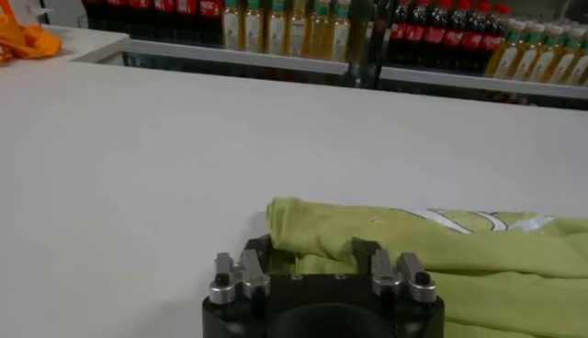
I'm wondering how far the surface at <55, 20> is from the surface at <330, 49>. Best guess: 874 mm.
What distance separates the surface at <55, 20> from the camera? Somewhere near 937 mm.
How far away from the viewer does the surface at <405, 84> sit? Looks like 1262 mm.
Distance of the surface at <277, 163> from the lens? The surface at <277, 163> sits about 339 mm away.
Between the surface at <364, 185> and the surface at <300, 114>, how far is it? Estimated: 180 mm.
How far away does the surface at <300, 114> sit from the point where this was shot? Around 457 mm.
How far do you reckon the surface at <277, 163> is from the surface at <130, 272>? They're about 181 mm apart.
